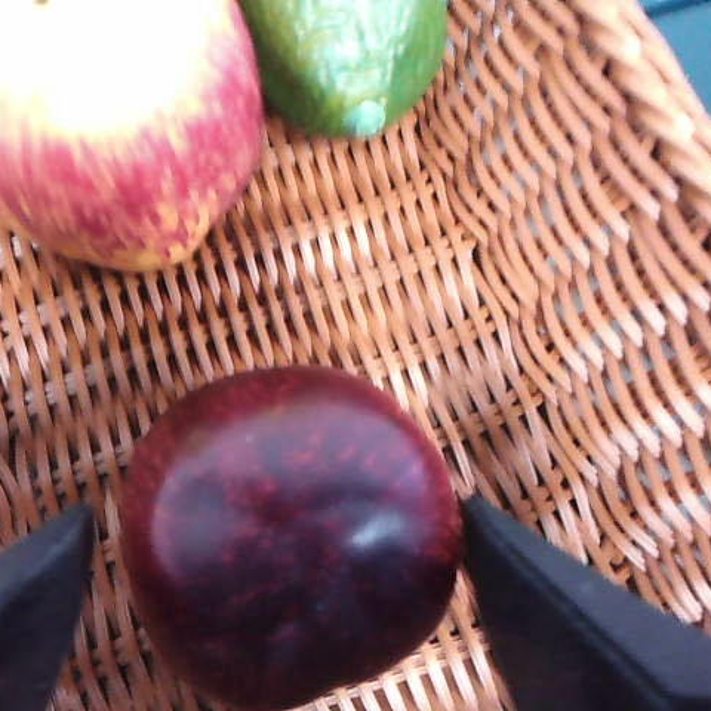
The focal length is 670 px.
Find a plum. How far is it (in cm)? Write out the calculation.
Position in the image: (291, 514)
Endpoints: (130, 584), (449, 478)
Size in the image = √((449 − 130)² + (584 − 478)²) = 336 px
Actual size ≈ 5.5 cm
Depth = focal length × actual size ÷ size in the image = 670 × 5.5 ÷ 336 = 11.0 cm
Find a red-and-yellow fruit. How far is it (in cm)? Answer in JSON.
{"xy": [99, 122], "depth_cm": 12.4}
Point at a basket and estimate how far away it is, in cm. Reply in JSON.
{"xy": [522, 259], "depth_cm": 16.9}
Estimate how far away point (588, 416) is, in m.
0.158
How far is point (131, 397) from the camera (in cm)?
17.2
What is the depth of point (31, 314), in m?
0.178
